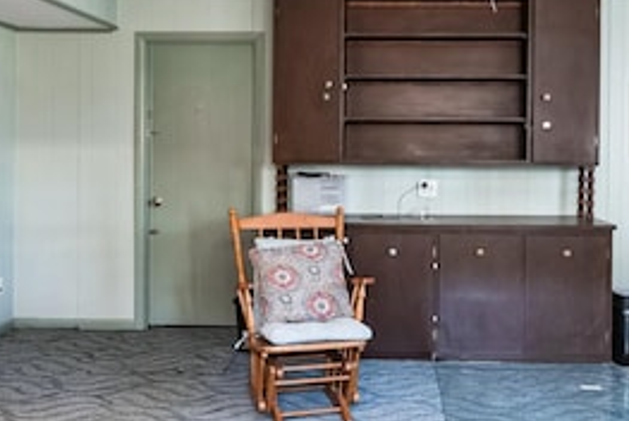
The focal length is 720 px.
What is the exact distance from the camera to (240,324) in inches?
192

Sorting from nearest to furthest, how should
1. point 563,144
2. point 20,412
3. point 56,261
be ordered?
1. point 20,412
2. point 563,144
3. point 56,261

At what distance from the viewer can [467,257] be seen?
4358 millimetres

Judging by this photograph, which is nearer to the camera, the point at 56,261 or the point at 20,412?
the point at 20,412

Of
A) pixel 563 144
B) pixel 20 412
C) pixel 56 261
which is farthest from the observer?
pixel 56 261

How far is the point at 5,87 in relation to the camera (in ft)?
17.0

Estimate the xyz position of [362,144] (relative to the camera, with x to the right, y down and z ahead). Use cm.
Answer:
(34, -45, 486)

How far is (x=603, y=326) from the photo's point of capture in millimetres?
4298

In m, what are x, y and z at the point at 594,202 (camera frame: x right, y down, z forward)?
(1.94, -0.06, 4.84)

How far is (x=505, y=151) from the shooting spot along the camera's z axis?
4.80 metres

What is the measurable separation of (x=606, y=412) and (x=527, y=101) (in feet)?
6.56

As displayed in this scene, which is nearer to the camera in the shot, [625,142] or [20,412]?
[20,412]

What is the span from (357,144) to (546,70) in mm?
1326

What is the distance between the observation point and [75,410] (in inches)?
147

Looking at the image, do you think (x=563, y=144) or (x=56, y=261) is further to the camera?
(x=56, y=261)

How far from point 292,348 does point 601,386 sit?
1.77 m

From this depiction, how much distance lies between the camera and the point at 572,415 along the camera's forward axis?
3.48 metres

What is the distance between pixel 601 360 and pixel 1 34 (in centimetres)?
446

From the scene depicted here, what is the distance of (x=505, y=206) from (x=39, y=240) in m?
3.29

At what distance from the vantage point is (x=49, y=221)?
5340 millimetres

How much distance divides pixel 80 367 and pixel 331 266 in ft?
5.66

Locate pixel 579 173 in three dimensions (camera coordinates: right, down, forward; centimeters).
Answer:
(182, -26, 479)

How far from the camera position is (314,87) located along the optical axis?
464cm
